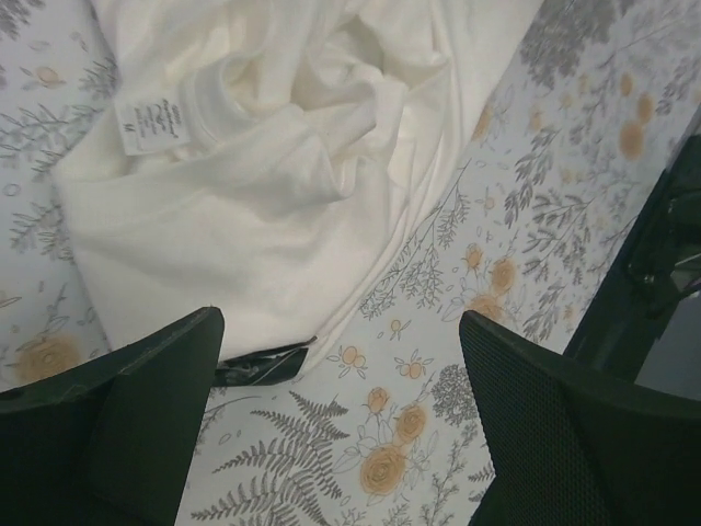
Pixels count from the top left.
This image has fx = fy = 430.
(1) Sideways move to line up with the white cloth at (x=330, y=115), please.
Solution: Left 0.6 cm
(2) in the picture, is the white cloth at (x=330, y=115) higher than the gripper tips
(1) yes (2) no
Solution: 1
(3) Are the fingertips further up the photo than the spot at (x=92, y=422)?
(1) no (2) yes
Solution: 2
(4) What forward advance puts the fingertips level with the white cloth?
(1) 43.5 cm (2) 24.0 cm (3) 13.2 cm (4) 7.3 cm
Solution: 3
